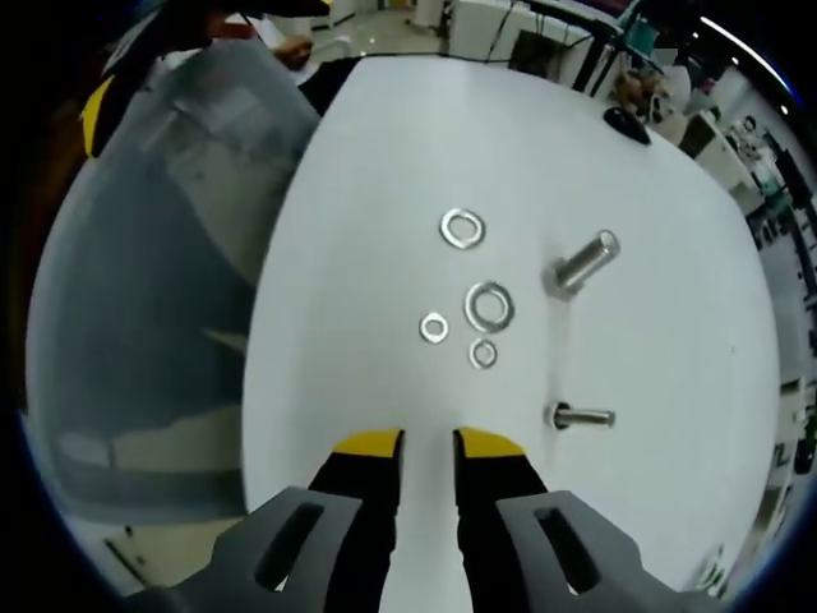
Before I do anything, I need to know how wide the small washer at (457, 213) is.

~3.4 cm

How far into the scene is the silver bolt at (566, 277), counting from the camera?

~16.6 cm

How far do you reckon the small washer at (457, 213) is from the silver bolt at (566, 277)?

~9.5 cm

